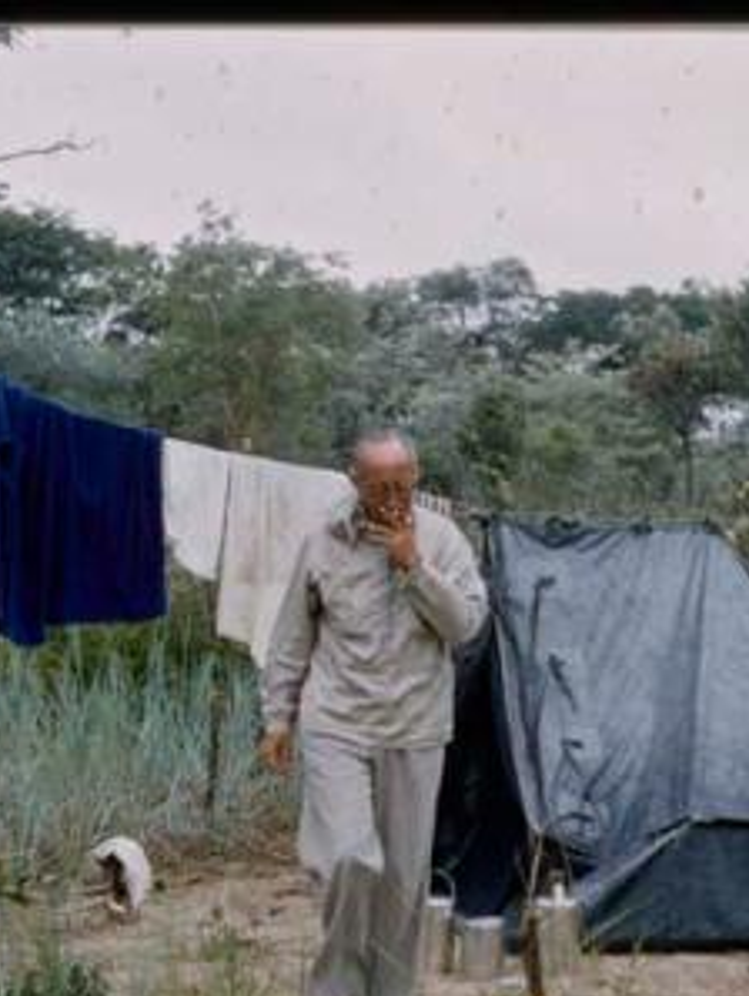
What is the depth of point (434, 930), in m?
5.035
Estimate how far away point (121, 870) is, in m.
5.629
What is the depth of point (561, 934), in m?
4.840
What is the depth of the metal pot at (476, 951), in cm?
491.4
